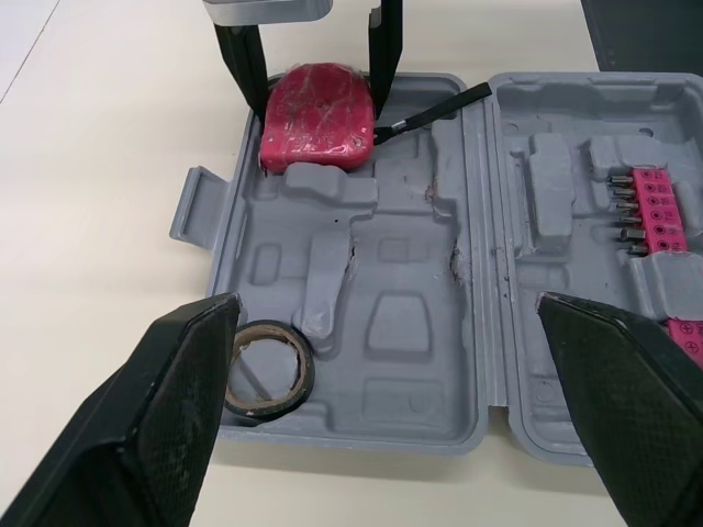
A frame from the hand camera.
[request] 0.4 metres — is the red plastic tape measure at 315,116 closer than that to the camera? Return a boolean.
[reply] true
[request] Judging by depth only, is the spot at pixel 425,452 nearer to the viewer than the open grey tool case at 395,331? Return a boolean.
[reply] true
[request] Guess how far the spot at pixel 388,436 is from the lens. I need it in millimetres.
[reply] The spot at pixel 388,436 has a depth from the camera of 174 millimetres.
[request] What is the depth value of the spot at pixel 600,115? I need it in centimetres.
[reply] Measured from the camera, the spot at pixel 600,115 is 24.3 centimetres away.
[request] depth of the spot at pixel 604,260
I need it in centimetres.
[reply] The z-distance from the camera to the spot at pixel 604,260 is 20.5 centimetres.
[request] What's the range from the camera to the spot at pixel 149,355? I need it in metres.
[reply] The depth of the spot at pixel 149,355 is 0.067 metres.
